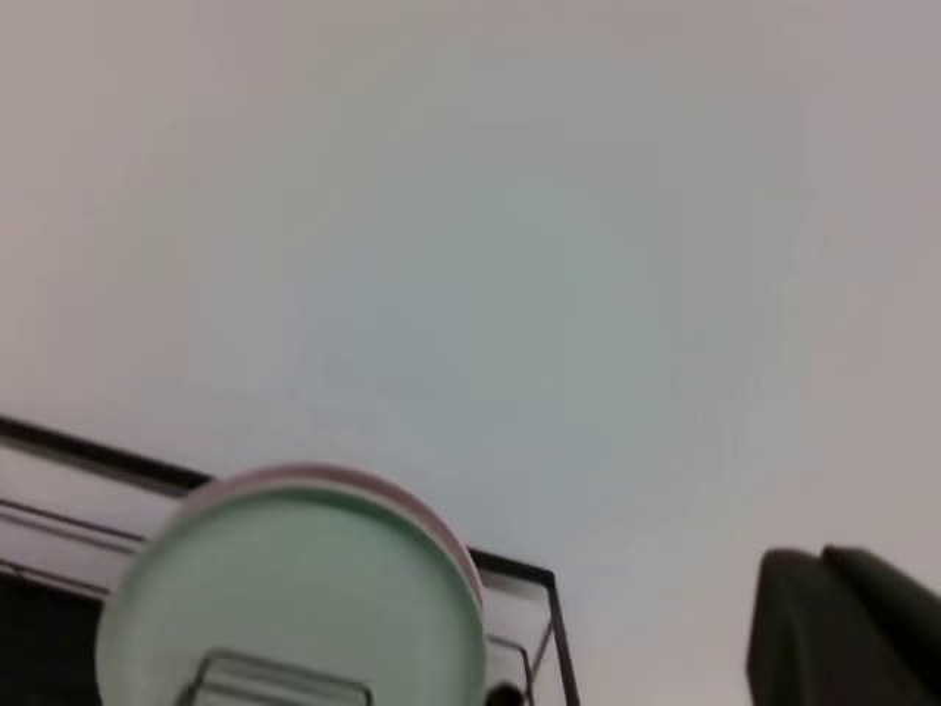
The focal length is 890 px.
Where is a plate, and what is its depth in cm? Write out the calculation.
Position in the image: (371, 621)
Opposite edges: (115, 595), (474, 595)
Size in the image = 474 − 115 = 359 px
Actual size ≈ 17.7 cm
Depth = focal length × actual size ÷ size in the image = 890 × 17.7 ÷ 359 = 43.9 cm
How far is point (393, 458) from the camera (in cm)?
57.1
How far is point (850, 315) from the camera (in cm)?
55.0
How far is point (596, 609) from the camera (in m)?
0.615
